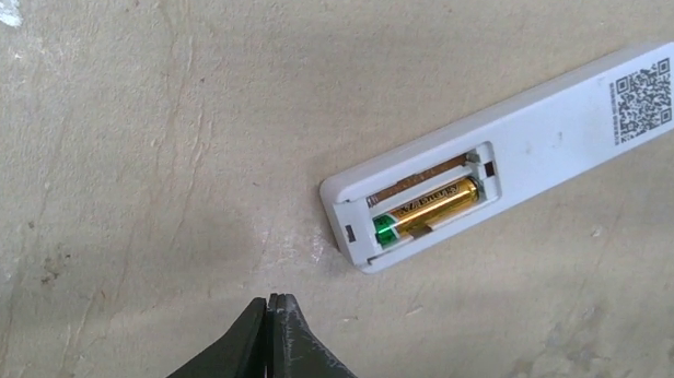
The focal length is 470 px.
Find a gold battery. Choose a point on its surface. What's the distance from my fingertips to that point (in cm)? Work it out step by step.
Where the fingertips would meet: pixel (274, 303), depth ~ 14.8 cm
Gold battery: pixel (451, 199), depth ~ 17.3 cm
Forward = object depth - fingertip depth = 17.3 - 14.8 = 2.5 cm
Right of the fingertips ~ 6.4 cm
Down from the fingertips ~ -3.4 cm
Straight-line distance = sqrt(forward**2 + right**2 + down**2) = sqrt(2.5**2 + 6.4**2 + (-3.4)**2) = 7.7 cm
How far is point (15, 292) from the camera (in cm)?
16.0
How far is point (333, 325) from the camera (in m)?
0.197
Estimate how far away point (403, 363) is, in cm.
21.3
